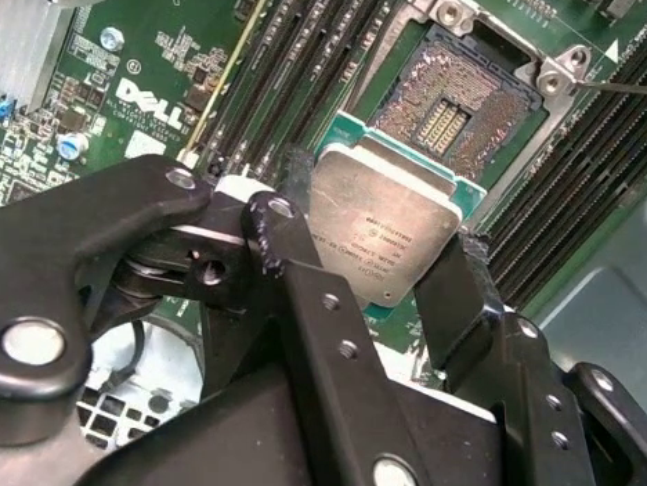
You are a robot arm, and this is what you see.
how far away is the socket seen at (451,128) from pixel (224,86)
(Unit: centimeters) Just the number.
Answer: 8.7
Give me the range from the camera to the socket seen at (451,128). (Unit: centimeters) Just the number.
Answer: 21.0
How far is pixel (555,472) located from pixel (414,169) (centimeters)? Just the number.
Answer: 8.2
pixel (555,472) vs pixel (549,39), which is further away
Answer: pixel (549,39)
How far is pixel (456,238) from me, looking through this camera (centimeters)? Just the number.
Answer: 14.6
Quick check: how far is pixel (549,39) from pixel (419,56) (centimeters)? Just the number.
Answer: 4.8
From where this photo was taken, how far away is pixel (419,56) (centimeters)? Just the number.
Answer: 19.7
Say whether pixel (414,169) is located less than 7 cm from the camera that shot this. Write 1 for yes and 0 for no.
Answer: 0
